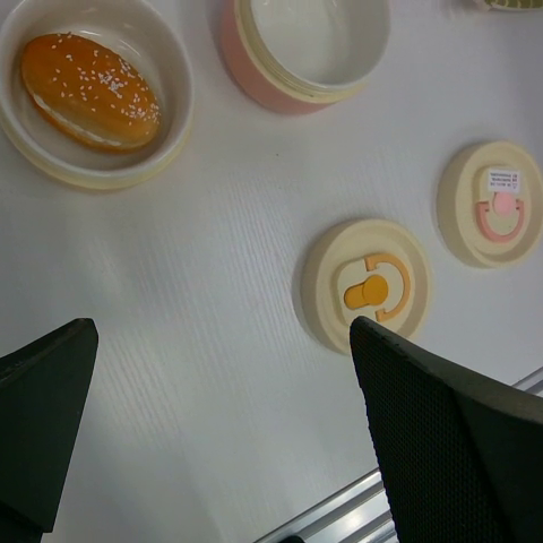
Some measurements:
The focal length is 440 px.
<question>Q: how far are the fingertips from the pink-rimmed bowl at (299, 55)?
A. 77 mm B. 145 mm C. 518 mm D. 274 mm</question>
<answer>D</answer>
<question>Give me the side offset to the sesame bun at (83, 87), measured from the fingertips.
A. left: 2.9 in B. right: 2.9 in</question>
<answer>A</answer>
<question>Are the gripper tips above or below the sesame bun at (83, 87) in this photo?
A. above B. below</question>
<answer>B</answer>
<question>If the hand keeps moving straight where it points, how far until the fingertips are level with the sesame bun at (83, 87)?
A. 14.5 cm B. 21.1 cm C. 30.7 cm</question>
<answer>A</answer>
